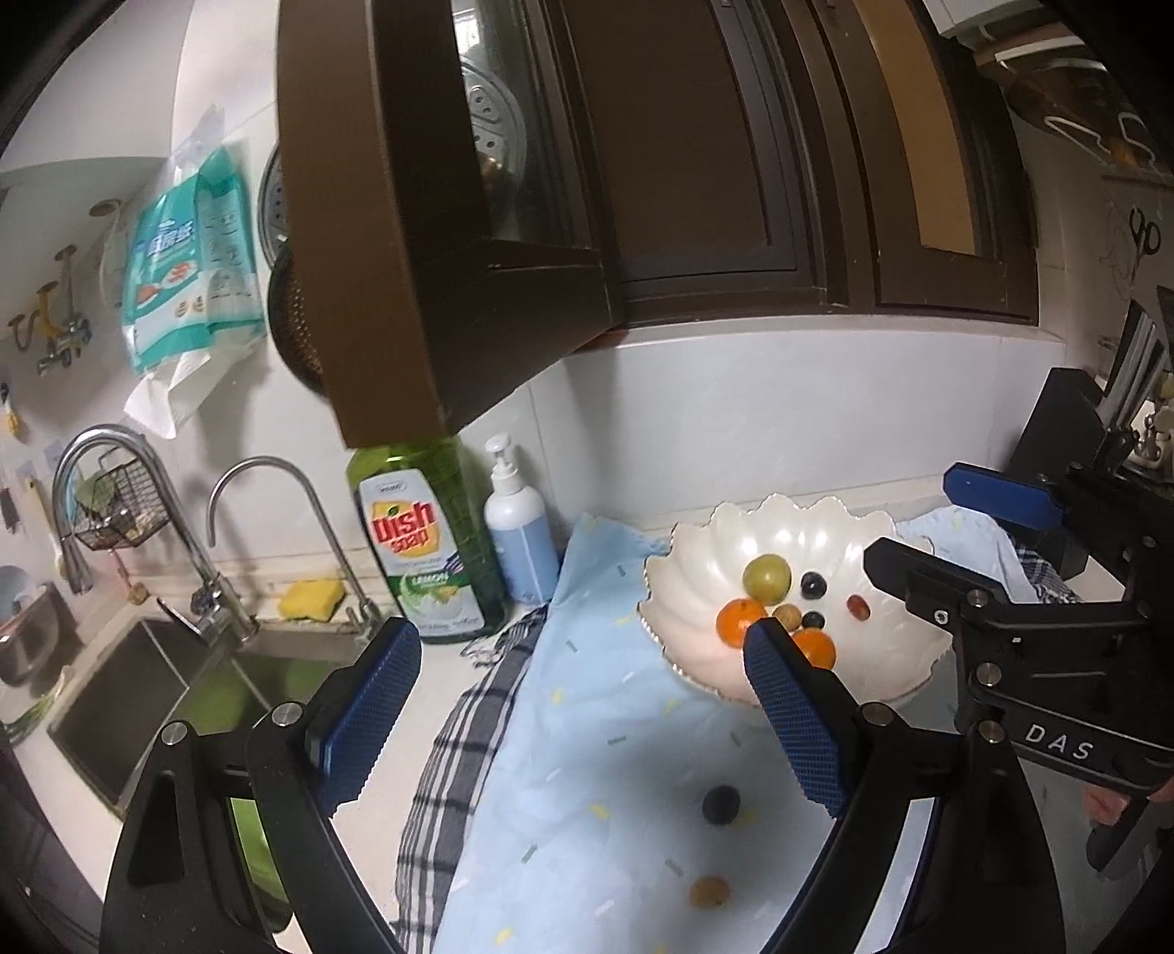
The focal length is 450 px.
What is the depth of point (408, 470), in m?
0.353
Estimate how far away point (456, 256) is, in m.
0.153
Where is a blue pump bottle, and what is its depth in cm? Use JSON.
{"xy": [518, 525], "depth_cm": 41.7}
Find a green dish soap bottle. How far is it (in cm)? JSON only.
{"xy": [426, 544], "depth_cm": 38.2}
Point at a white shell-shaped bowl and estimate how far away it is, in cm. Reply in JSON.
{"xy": [903, 654], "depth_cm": 28.3}
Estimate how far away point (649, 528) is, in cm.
49.5
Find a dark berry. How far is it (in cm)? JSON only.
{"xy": [720, 804], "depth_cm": 23.2}
